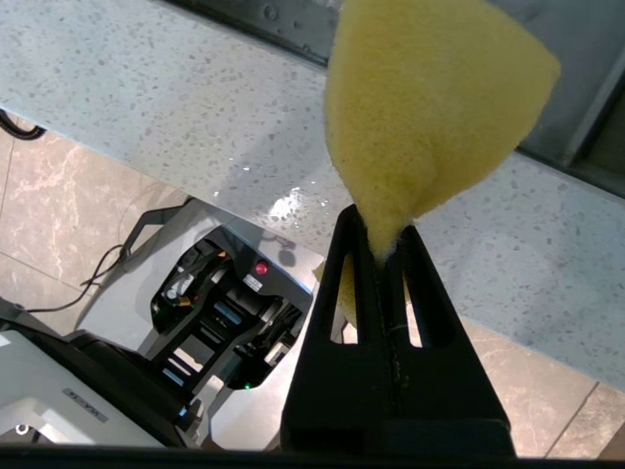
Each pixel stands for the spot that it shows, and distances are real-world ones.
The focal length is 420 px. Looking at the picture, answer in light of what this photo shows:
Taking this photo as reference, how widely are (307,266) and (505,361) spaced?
2.252 feet

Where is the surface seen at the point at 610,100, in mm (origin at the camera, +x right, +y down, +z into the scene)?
(285, -128, 384)

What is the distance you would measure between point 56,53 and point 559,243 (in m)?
0.33

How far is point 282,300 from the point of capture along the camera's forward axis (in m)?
1.04

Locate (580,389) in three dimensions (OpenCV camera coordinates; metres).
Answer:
(0.775, 0.448, 1.164)

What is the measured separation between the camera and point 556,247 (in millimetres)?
234

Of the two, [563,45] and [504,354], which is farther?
[504,354]

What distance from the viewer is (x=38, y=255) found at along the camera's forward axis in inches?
55.82

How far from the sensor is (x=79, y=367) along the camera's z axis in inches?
15.30

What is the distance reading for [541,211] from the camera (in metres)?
0.23

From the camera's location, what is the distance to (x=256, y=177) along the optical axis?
0.865 ft

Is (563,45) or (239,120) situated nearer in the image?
(239,120)

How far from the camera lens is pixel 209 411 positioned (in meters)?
1.11

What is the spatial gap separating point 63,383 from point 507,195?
371 mm

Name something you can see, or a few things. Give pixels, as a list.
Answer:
- yellow sponge (430, 111)

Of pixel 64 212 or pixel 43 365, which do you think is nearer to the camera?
pixel 43 365

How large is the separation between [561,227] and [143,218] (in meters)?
0.97

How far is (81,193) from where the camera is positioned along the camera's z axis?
132.5cm
